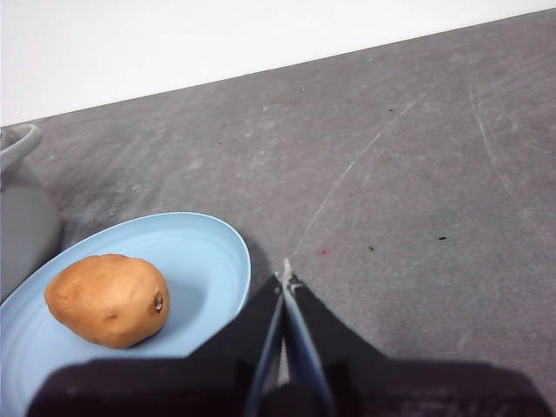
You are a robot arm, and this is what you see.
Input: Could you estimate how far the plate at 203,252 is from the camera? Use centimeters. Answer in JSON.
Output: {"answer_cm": 33.1}
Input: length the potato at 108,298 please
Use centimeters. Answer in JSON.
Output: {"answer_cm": 8.6}
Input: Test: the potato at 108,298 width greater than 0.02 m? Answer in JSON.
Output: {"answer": true}
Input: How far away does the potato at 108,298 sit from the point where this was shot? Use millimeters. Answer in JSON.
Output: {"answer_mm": 239}
